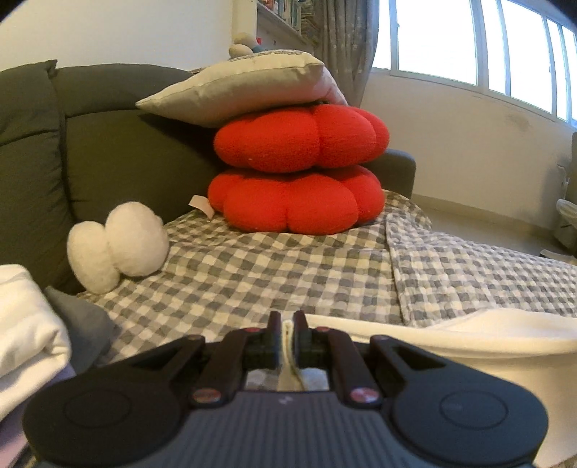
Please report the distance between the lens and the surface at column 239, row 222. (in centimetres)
45.8 centimetres.
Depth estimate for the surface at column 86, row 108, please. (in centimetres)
Around 36.7 centimetres.
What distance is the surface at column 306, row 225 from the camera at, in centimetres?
44.1 centimetres.
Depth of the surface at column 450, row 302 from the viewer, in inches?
That's 10.9 inches.
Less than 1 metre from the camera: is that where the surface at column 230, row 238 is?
yep
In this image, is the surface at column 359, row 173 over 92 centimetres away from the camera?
nope
